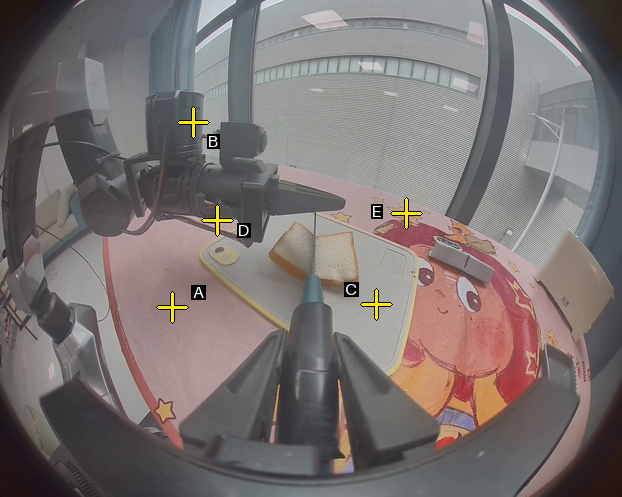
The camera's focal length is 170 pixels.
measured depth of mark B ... 10.8 centimetres.
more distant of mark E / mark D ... Mark E.
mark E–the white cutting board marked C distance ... 29.0 centimetres.
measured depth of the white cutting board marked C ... 16.1 centimetres.
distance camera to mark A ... 13.9 centimetres.
